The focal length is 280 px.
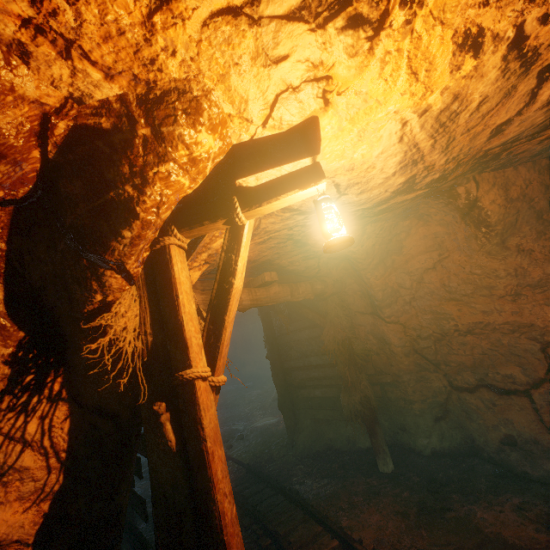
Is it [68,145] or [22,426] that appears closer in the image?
[68,145]

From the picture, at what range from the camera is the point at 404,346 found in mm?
5582

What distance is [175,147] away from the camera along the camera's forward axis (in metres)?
1.69

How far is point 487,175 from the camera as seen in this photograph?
157 inches

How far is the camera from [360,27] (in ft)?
4.92

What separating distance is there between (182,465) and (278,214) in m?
2.66

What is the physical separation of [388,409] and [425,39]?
6768 millimetres

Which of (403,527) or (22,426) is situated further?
(403,527)

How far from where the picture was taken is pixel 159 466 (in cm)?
185

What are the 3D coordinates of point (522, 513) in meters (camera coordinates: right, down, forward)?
(3.38, 3.26, 3.76)

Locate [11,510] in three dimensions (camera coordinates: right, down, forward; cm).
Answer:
(-159, 142, 166)

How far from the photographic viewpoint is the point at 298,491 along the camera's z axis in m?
5.49

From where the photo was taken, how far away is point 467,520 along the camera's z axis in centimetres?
396

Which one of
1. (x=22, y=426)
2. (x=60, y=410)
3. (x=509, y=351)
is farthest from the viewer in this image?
(x=509, y=351)

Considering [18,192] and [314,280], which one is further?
[314,280]

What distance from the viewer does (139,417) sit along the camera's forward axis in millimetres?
2348

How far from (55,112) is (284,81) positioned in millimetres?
1272

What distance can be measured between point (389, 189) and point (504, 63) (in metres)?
1.50

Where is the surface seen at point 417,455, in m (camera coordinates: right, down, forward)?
(2.97, 3.78, 5.74)

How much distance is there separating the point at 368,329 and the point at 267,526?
13.1 feet

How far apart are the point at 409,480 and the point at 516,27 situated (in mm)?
6373

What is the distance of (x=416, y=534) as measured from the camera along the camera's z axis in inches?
154

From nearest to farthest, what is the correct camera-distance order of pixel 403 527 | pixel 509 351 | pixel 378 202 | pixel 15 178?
pixel 15 178
pixel 378 202
pixel 403 527
pixel 509 351
